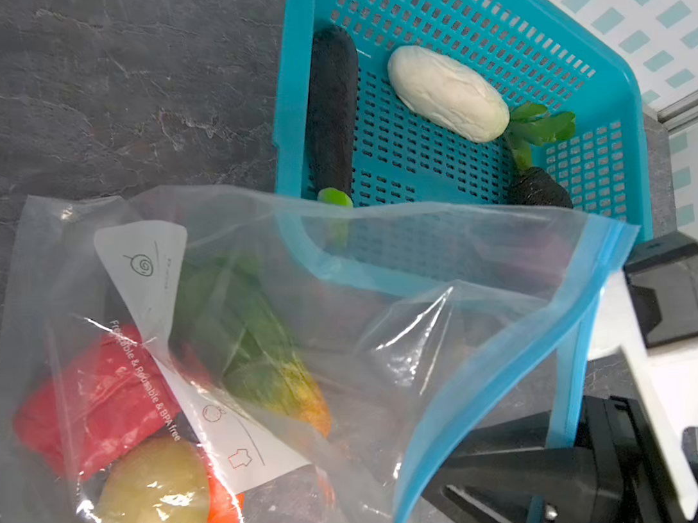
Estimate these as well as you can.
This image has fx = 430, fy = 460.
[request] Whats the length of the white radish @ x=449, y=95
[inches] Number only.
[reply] 4.9
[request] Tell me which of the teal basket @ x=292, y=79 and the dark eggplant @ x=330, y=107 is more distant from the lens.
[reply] dark eggplant
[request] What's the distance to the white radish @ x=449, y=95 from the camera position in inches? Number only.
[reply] 14.9
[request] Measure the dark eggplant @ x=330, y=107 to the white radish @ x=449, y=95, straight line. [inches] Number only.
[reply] 4.7
